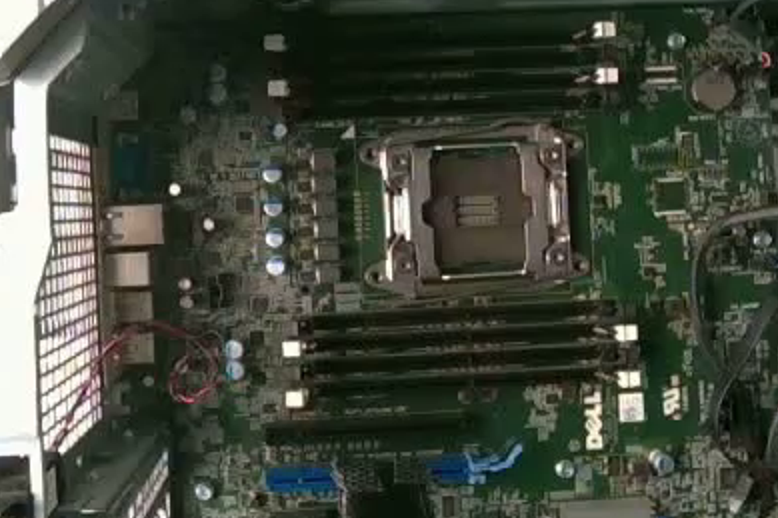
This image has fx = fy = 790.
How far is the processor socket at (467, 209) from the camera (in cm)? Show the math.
True size ≈ 8.2 cm
Endpoints: (386, 215), (566, 203)
Apparent size = √((566 − 386)² + (215 − 203)²) = 180 px
Depth = focal length × true size ÷ apparent size = 790 × 8.2 ÷ 180 = 36.0 cm
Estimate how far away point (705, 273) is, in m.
0.363
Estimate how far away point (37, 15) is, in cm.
21.4
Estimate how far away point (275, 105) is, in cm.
35.9
